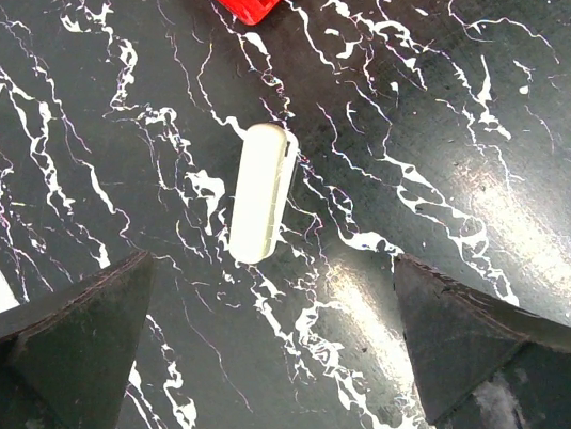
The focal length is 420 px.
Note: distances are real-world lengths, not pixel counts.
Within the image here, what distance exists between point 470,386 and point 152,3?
1.308ft

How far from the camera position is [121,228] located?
38.2cm

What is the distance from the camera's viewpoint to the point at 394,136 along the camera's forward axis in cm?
32.2

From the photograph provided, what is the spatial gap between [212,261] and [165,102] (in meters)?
0.149

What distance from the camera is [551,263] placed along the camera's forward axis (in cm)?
29.7

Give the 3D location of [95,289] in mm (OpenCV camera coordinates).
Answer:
(-47, 19, 102)

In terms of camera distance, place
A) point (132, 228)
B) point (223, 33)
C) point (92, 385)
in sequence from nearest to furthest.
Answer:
point (92, 385) → point (223, 33) → point (132, 228)

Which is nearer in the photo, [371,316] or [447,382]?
[447,382]

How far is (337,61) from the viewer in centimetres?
33.2

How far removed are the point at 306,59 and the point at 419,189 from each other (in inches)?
5.46

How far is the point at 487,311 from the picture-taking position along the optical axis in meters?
0.092

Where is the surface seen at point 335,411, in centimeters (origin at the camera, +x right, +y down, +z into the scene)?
(4.0, 15.7, 33.5)

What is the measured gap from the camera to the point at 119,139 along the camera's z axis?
38.2 centimetres

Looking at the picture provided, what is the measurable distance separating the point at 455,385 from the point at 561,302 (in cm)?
25.1

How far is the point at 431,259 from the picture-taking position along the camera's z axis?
31.6 cm

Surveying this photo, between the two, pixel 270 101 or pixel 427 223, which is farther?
pixel 270 101

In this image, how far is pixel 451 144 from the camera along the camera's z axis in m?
0.312

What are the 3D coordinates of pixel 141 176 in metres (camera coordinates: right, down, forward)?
(-0.132, -0.035, 0.376)

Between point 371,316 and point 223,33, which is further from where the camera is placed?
point 223,33

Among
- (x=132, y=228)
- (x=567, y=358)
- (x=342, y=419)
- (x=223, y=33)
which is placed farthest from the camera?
(x=132, y=228)

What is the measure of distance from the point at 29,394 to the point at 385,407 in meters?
0.303

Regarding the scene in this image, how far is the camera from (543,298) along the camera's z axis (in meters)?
0.298

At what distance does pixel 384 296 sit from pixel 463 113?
0.492 feet
